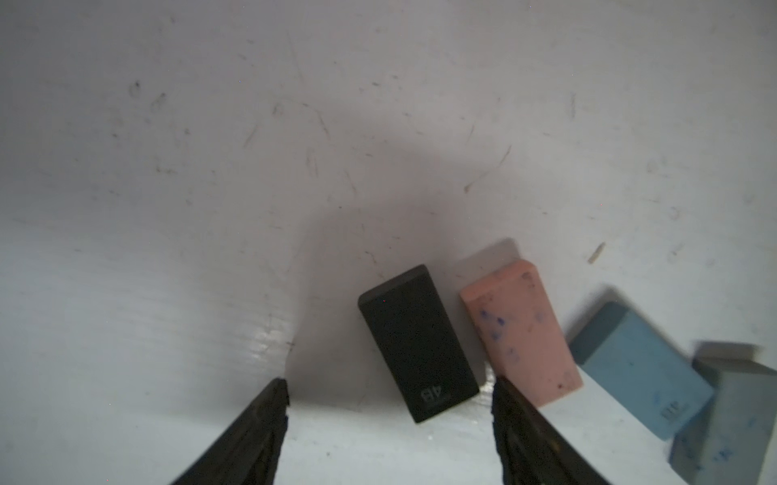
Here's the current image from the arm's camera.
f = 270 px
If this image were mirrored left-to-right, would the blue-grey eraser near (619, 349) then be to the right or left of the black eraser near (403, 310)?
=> left
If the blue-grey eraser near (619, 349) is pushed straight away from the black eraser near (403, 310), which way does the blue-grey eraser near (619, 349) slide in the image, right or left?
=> right
